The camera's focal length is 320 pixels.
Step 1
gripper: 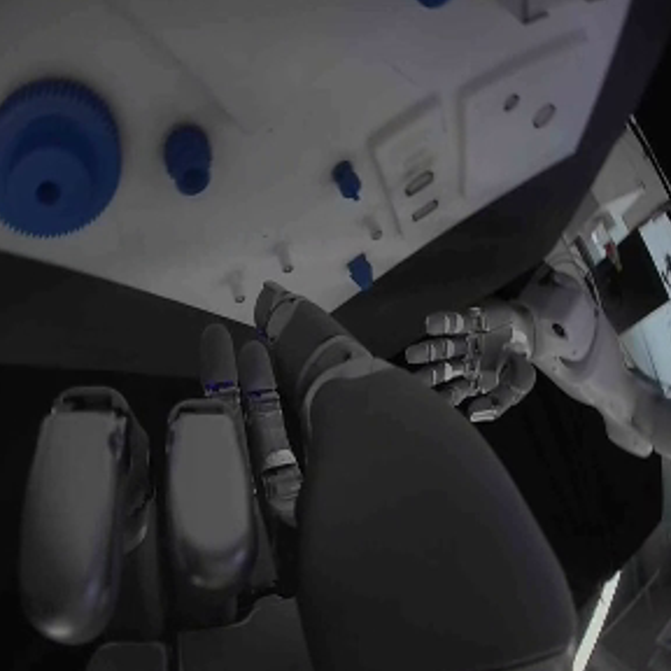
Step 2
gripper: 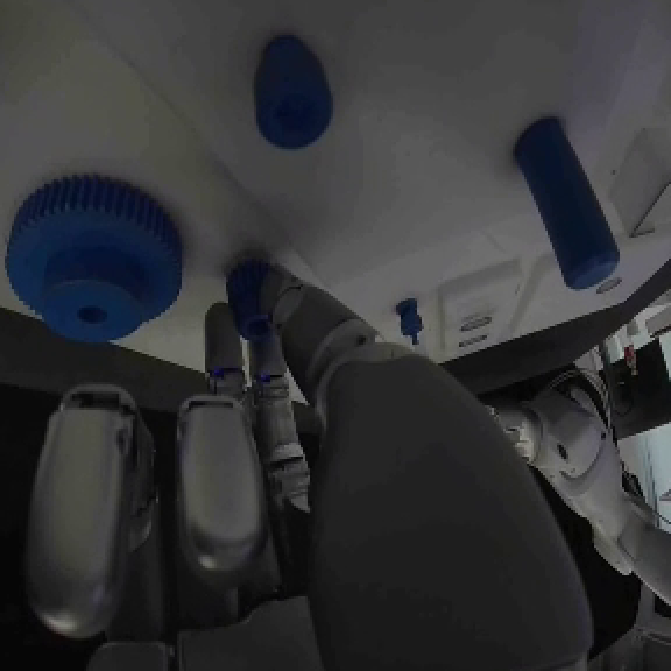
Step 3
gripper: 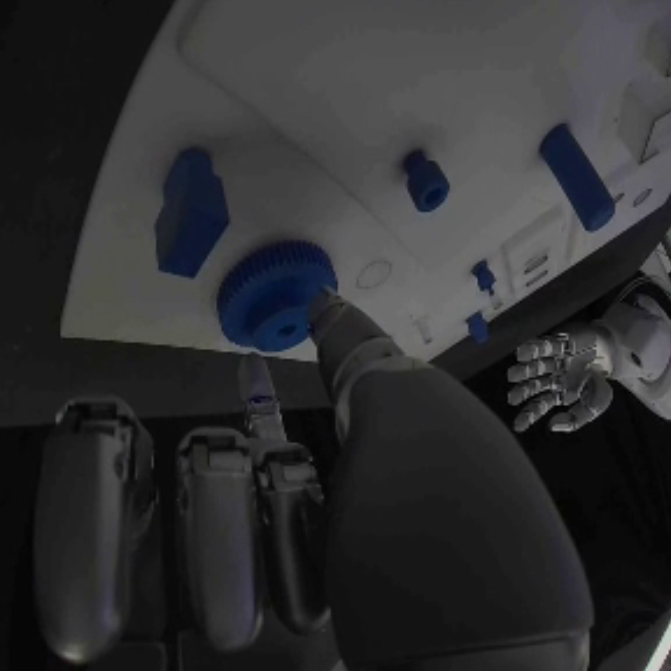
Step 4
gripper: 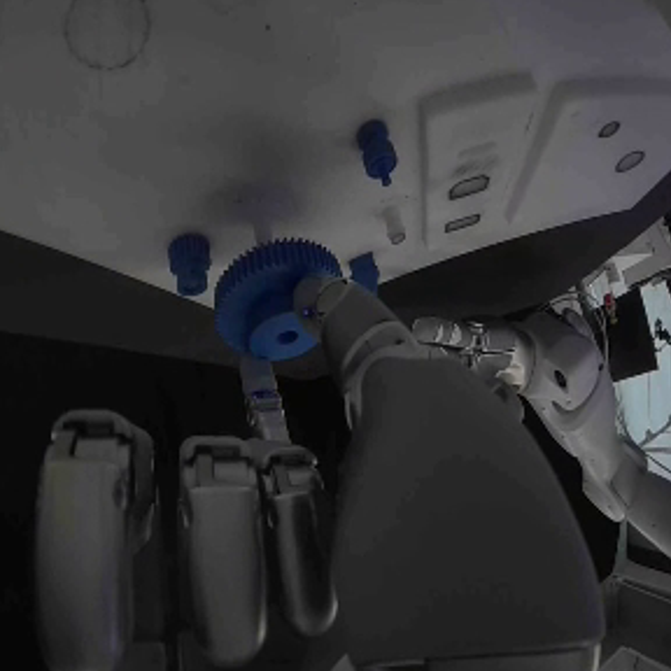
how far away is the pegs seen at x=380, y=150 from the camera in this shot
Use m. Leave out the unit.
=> 0.124
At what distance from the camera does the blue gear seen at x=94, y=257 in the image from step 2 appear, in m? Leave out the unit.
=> 0.076
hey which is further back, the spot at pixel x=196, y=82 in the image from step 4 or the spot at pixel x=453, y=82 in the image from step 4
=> spot at pixel x=453, y=82 in the image from step 4
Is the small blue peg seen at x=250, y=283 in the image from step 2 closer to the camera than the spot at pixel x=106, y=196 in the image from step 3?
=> No.
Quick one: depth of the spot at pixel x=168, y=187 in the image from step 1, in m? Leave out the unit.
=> 0.147
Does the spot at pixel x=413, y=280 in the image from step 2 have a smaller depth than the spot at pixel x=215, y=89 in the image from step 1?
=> No.
